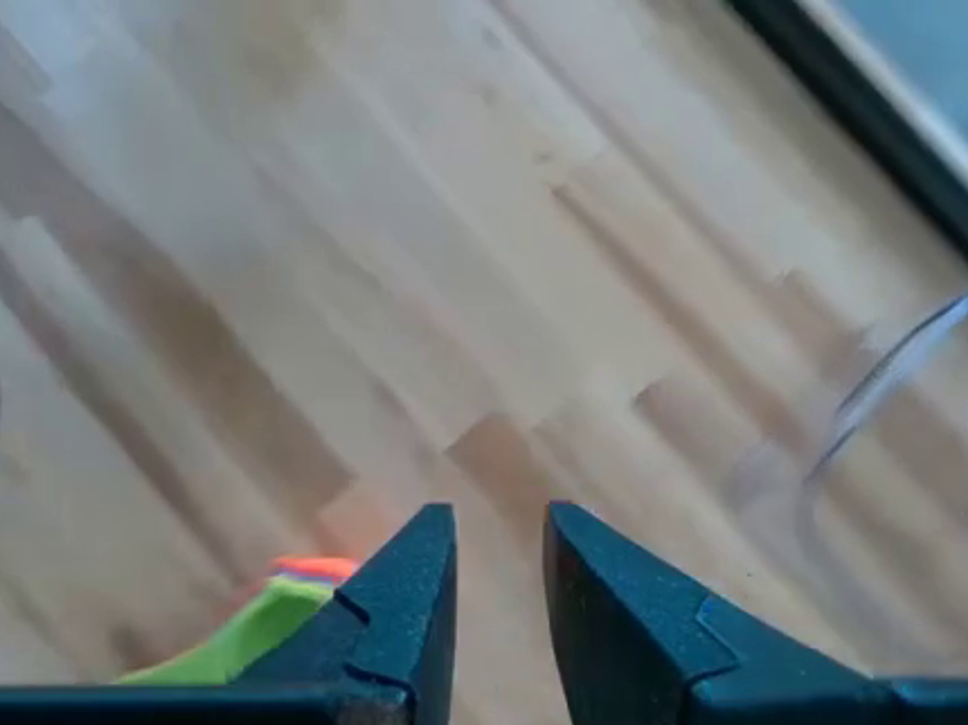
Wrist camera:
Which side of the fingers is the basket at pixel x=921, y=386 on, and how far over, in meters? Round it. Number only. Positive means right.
0.25
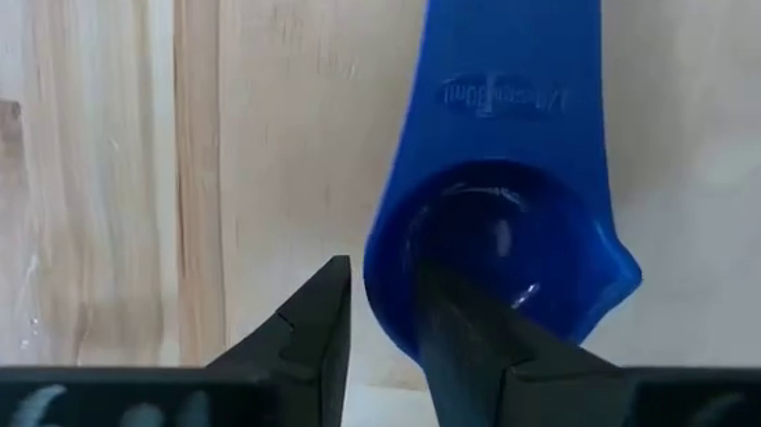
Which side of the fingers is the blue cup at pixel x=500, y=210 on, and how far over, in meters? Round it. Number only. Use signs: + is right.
0.03
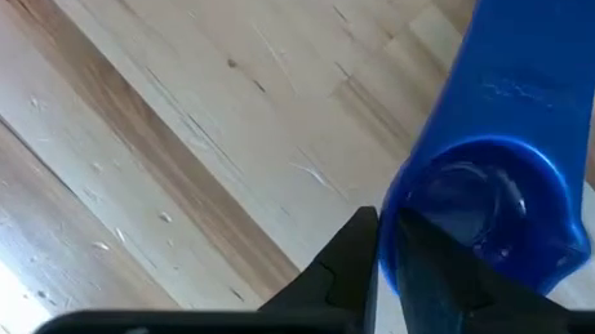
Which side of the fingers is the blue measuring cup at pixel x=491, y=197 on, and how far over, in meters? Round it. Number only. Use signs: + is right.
0.03
